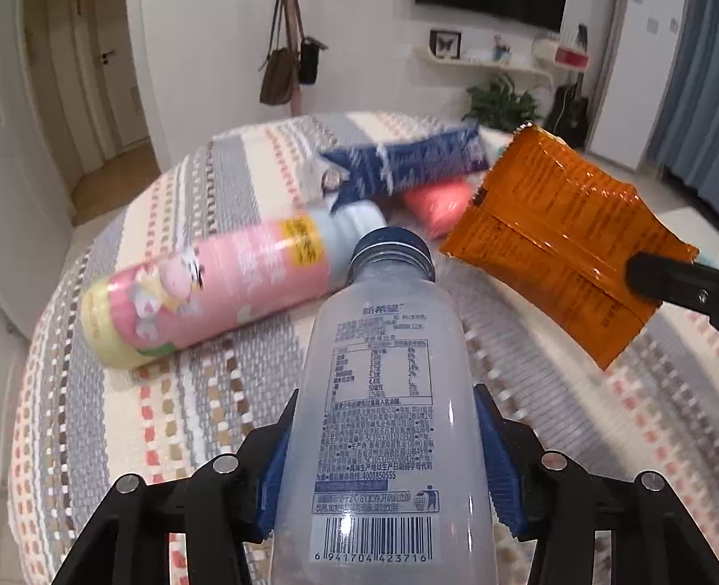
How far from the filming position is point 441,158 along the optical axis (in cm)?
22.2

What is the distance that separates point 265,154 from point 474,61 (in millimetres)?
1821

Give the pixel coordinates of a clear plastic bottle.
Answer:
(383, 442)

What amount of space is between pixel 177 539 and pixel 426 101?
2.057m

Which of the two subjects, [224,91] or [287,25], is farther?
[224,91]

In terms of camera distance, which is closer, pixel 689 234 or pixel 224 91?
pixel 689 234

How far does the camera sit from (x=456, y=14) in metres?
1.380

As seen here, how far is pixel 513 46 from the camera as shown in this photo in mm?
1598

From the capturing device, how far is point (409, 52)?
149.4 cm

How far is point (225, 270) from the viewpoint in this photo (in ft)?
0.511

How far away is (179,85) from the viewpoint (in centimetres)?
122.5

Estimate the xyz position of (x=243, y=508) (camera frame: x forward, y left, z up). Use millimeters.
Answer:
(65, 28, -48)

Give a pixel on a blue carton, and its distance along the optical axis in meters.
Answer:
(403, 168), 0.211 meters

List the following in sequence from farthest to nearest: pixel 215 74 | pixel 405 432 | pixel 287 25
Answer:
pixel 215 74, pixel 287 25, pixel 405 432

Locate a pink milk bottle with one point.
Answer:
(209,286)

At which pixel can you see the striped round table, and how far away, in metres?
(165,425), 0.150 metres

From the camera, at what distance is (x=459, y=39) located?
1.483 meters

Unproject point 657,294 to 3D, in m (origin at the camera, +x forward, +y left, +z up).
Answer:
(0.103, -0.119, 0.001)

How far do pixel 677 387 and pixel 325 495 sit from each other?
235mm

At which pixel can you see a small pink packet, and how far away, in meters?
[438,204], 0.225 meters

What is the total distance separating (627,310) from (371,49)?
5.856ft

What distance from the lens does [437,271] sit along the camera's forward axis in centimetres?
22.0
